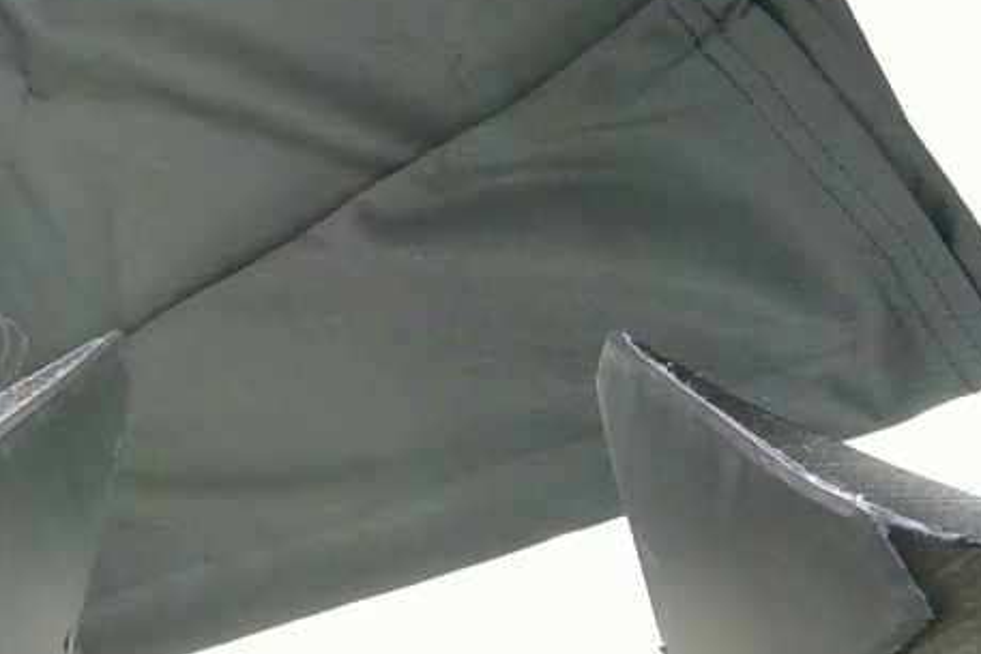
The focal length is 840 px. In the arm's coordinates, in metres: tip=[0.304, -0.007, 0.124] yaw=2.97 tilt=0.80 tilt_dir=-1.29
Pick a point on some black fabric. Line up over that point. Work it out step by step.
Black fabric: pixel (391, 65)
Spot straight below the gripper: (517, 256)
Error right in the image ~ -0.039 m
Error up in the image ~ 0.056 m
Image right, in the arm's axes = (cos(yaw), sin(yaw)) = (cos(2.97), sin(2.97)) = (-0.985, 0.171)
Image up, in the arm's axes = (-sin(yaw), cos(yaw)) = (-0.171, -0.985)
Move = error right * image right + error up * image up = -0.039 * (-0.985, 0.171) + 0.056 * (-0.171, -0.985) = (0.029, -0.062) m
New position = tip + move = (0.304, -0.007) + (0.029, -0.062) = (0.333, -0.069) m
Length of the move = sqrt(0.029**2 + (-0.062)**2) = 0.068 m
Lined up already (within 0.02 m)? 0.068 >= 0.02, so no
